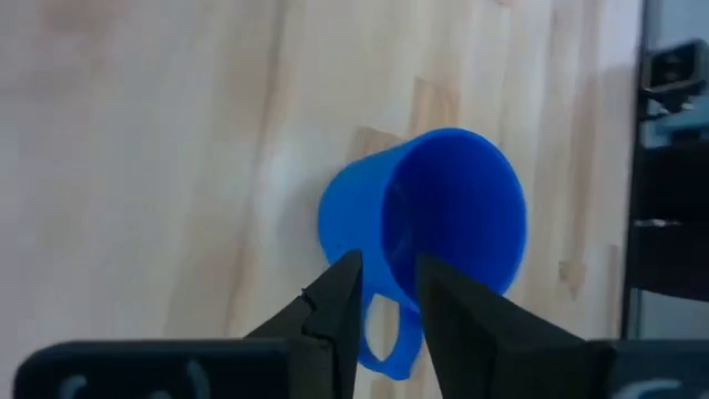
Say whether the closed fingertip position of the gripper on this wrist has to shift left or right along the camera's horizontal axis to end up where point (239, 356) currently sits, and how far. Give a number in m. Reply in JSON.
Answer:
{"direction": "left", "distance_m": 0.022}

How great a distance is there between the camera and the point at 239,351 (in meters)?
0.04

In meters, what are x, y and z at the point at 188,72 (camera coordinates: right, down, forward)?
(-0.093, -0.072, 0.195)

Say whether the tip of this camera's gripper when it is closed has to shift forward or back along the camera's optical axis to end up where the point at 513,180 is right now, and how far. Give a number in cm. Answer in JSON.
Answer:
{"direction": "forward", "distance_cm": 6.4}

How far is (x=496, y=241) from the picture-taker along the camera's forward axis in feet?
0.60

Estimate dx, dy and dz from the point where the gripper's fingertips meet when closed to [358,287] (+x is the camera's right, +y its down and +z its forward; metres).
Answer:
(-0.010, 0.001, -0.026)

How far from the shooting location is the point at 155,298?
18.5cm

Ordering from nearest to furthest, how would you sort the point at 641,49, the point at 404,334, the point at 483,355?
the point at 483,355 → the point at 404,334 → the point at 641,49

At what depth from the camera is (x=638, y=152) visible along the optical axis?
37.7cm

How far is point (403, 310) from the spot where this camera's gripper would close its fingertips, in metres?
0.06

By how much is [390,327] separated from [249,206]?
0.12m

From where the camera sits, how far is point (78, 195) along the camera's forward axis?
0.17 m

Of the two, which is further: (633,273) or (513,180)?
(633,273)

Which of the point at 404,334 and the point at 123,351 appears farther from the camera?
the point at 404,334

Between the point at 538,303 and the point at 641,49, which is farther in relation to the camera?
the point at 641,49

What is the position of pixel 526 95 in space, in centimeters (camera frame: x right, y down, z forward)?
(14.7, -9.3, 31.0)

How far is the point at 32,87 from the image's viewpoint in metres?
0.17

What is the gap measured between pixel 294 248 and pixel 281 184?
0.129 ft

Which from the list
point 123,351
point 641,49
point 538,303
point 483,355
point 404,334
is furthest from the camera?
point 641,49

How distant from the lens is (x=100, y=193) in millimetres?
176

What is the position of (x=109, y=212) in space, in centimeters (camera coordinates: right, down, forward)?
(-12.4, 0.5, 17.8)

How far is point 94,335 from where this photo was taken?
6.82 inches

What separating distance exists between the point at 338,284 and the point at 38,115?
0.18 metres

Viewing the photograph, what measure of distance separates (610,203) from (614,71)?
137 mm

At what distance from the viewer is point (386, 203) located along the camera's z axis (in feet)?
0.78

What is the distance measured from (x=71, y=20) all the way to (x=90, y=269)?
12.2 centimetres

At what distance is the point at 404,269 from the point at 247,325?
0.332 ft
